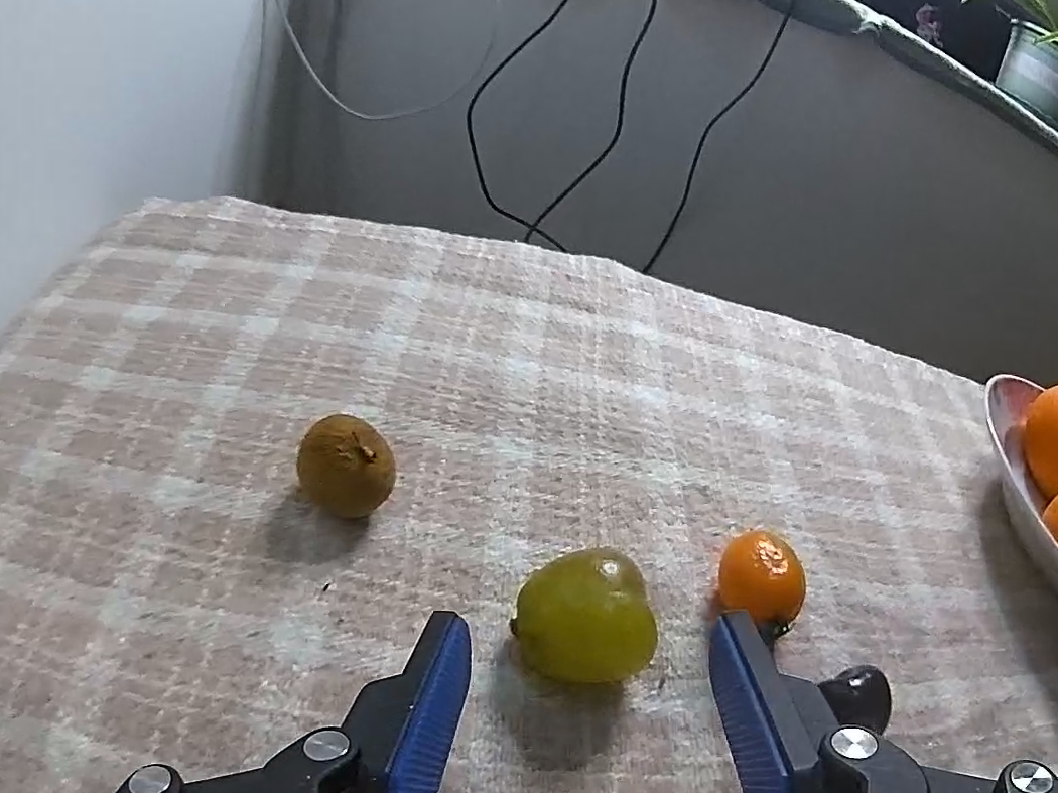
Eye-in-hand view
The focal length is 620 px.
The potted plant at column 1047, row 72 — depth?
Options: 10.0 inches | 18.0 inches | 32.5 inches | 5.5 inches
18.0 inches
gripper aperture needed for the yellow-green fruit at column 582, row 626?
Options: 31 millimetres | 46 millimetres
31 millimetres
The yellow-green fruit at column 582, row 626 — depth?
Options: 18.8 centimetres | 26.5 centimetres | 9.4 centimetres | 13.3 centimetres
13.3 centimetres
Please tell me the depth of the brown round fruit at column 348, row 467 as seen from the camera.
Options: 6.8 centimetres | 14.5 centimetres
14.5 centimetres
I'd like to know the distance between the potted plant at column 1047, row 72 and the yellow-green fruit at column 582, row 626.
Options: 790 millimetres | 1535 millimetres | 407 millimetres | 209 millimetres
790 millimetres
